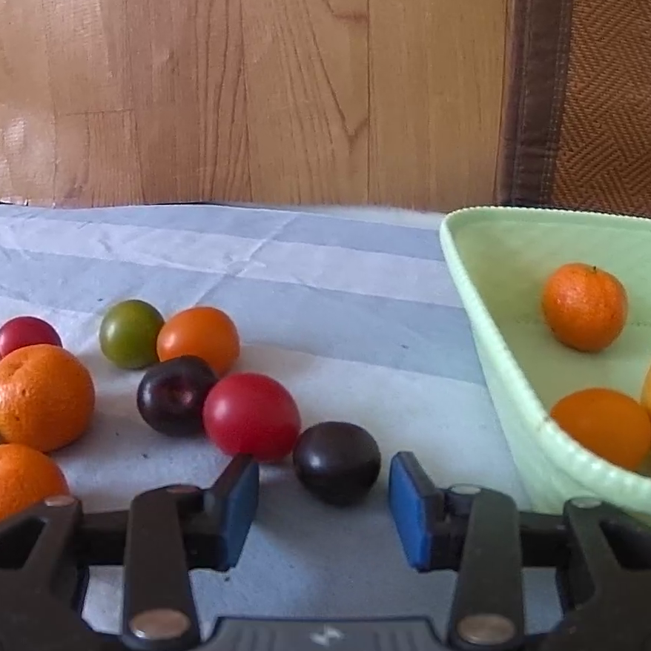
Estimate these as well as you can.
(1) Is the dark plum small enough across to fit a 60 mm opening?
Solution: Yes.
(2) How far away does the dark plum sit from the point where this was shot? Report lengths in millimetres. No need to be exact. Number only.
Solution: 155
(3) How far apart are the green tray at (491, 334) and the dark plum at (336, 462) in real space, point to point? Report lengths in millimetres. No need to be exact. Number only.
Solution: 56
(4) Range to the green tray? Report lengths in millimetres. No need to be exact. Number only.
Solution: 142
